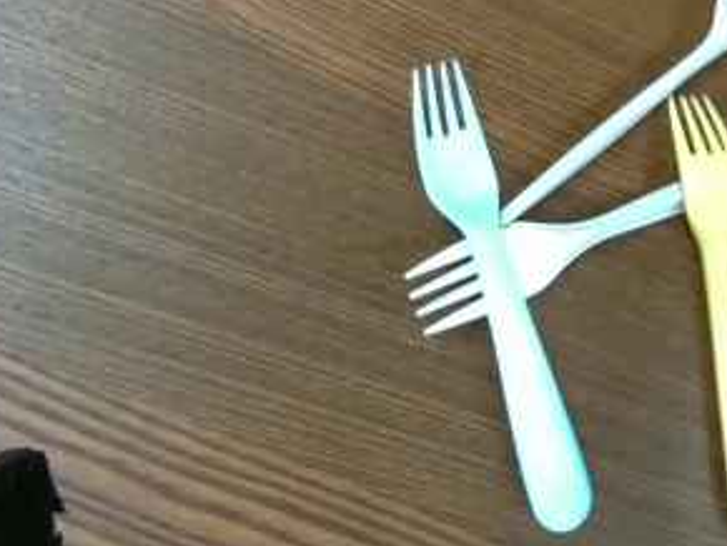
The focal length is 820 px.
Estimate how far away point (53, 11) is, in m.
0.254
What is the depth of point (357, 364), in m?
0.261
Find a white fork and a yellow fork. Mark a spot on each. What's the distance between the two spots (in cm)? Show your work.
White fork: pixel (449, 139), depth ≈ 27.1 cm
Yellow fork: pixel (705, 149), depth ≈ 29.2 cm
Difference in the image plane ≈ 9.2 cm
Depth difference = 29.2 − 27.1 = 2.1 cm
Total distance = √(difference in the image plane² + depth difference²) = √(9.2² + 2.1²) = 9.4 cm
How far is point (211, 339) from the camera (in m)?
0.252
